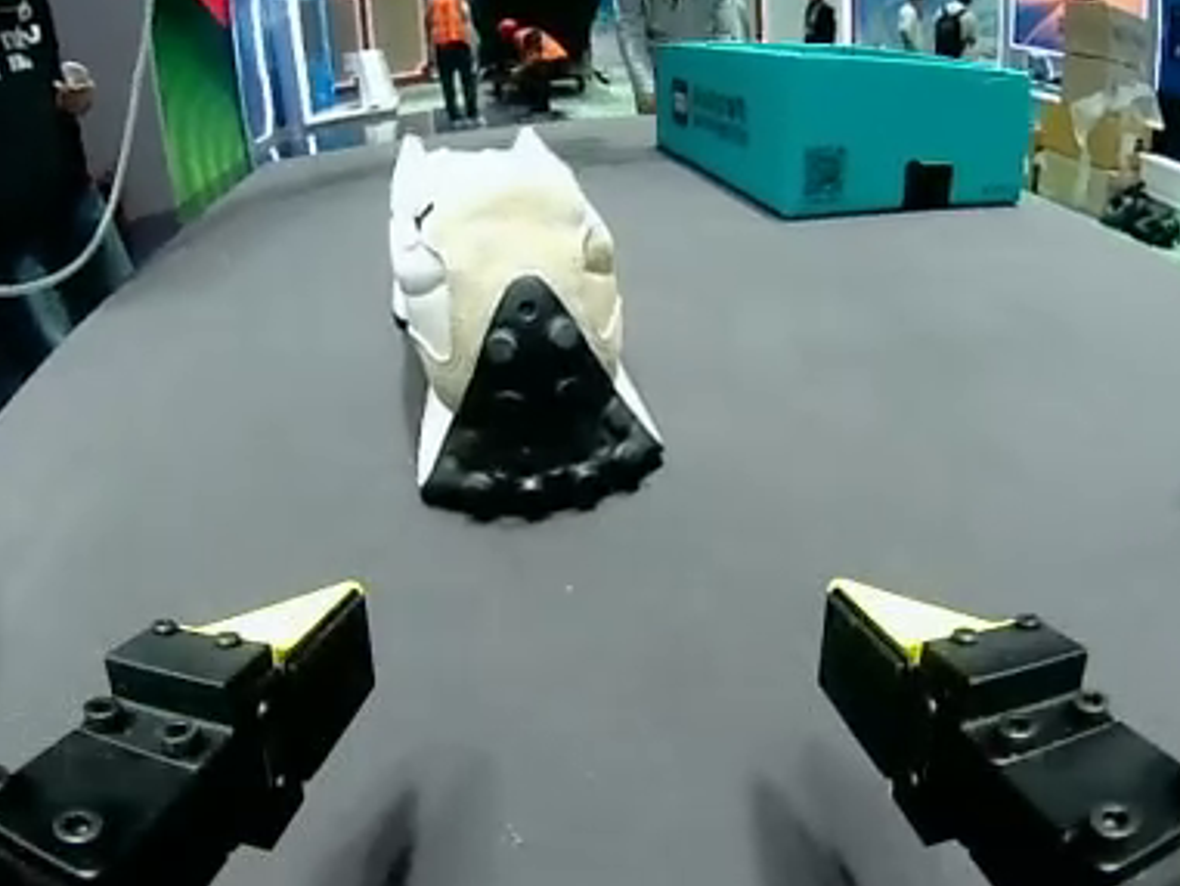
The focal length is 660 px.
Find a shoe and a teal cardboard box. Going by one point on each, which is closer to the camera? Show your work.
Shoe: at (537, 429), depth ≈ 21.5 cm
Teal cardboard box: at (819, 128), depth ≈ 49.2 cm
Comparison: 21.5 < 49.2
Closer to the camera: shoe
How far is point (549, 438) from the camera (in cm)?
21.8
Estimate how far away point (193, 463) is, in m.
0.260
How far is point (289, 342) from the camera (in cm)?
36.8
